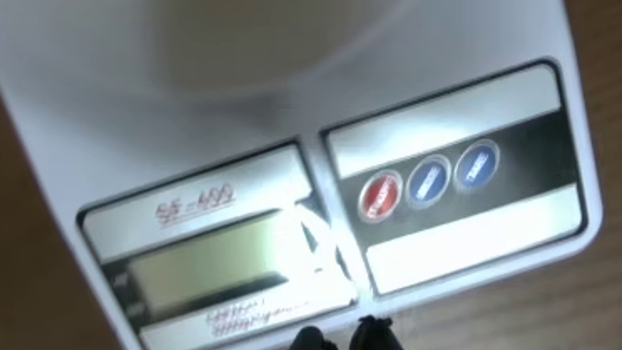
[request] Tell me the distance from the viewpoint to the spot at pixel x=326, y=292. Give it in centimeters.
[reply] 16.6
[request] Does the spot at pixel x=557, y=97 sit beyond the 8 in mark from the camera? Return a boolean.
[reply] false
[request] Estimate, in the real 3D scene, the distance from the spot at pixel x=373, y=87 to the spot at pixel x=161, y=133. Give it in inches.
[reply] 2.3
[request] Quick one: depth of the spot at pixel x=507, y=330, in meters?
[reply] 0.182
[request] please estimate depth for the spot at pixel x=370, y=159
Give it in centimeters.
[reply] 15.2
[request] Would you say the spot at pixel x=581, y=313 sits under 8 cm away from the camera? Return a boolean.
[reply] false
